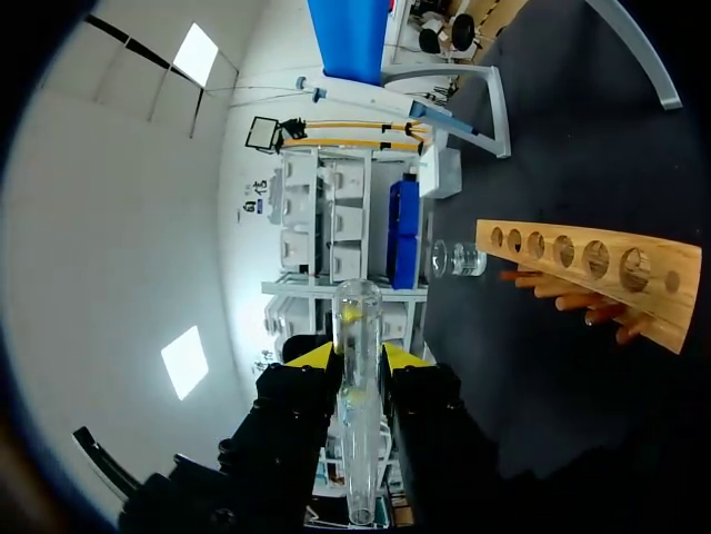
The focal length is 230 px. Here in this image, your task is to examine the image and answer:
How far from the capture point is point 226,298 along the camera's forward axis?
8.165 ft

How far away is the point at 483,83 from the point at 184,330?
266.0cm

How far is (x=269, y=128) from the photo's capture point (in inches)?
57.88

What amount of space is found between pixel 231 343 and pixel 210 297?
2.442 feet

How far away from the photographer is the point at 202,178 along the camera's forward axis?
6.406 feet

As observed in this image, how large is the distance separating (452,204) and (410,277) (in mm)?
1353

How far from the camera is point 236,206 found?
7.551 ft

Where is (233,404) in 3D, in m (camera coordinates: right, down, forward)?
(-1.791, 2.050, 2.502)

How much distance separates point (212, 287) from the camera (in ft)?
7.574

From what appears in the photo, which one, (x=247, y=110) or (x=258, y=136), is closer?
(x=258, y=136)

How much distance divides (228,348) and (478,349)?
3100 millimetres

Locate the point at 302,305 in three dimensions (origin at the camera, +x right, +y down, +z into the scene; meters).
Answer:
(-0.527, 0.419, 2.085)

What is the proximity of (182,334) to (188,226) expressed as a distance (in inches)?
41.29

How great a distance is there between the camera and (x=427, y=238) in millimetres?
2124

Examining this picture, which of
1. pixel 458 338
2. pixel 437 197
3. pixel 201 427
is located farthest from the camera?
pixel 201 427

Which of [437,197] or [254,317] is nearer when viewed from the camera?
[437,197]

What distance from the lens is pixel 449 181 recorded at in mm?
462

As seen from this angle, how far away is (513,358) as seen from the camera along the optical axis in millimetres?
253

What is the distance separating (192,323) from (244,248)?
1016 mm

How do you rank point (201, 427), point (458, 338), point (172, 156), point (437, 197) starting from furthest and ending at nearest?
point (201, 427)
point (172, 156)
point (437, 197)
point (458, 338)

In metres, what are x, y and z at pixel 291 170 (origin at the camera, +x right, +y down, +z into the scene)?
(-0.547, -0.710, 1.727)

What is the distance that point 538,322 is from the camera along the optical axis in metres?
0.216

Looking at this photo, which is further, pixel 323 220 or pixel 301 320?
pixel 323 220
